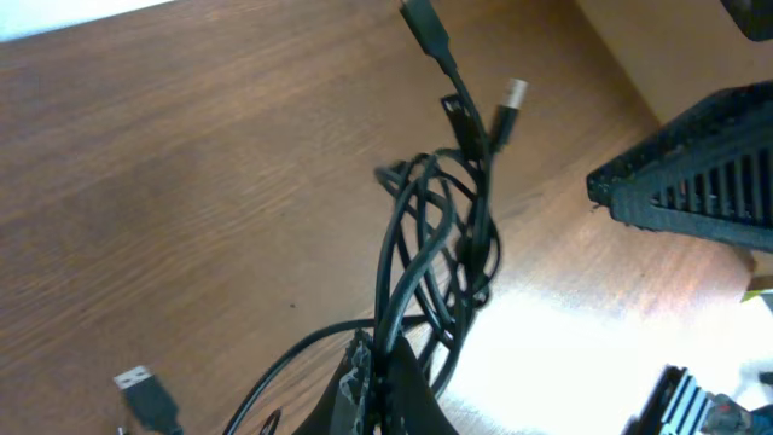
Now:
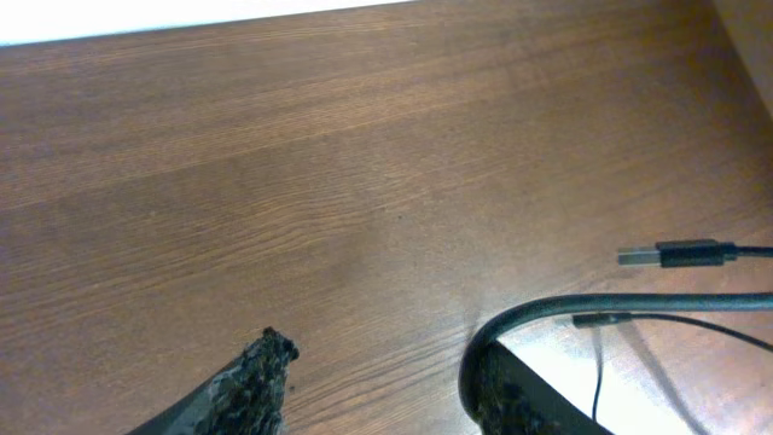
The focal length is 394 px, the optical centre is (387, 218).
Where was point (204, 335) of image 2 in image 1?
[86, 403]
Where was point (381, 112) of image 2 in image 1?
[236, 110]
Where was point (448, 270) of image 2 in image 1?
[347, 254]
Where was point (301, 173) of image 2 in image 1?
[159, 195]
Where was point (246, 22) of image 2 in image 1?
[43, 36]
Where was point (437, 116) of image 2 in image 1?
[299, 101]
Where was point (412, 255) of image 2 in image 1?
[306, 249]
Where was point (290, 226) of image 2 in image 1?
[161, 255]
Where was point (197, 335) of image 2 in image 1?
[76, 406]
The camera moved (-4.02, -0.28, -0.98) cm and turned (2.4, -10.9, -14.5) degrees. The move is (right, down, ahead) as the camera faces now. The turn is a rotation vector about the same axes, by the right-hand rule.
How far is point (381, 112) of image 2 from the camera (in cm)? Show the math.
Same point in image 1: (236, 110)
Lens distortion: small
Without the rotation = (236, 110) rotated by (-2.4, 10.9, 14.5) degrees = (345, 109)
Parallax in x = 345 - 381 = -36 px
Pixels from centre = 345 - 387 = -42 px
Depth = (focal length · move right - pixels from centre · move ahead) / parallax = (394 · (-4.02) - (-42) · (-0.98)) / (-36) = (-1583.88 - 41.16) / (-36) = -1625.04 / (-36) = 45.1 cm
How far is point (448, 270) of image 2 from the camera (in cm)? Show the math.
Same point in image 1: (347, 254)
Lens distortion: small
Without the rotation = (347, 254) rotated by (-2.4, 10.9, 14.5) degrees = (412, 269)
Parallax in x = 412 - 448 = -36 px
Pixels from centre = 412 - 387 = 25 px
Depth = (focal length · move right - pixels from centre · move ahead) / parallax = (394 · (-4.02) - 25 · (-0.98)) / (-36) = (-1583.88 - (-24.5)) / (-36) = -1559.38 / (-36) = 43.3 cm
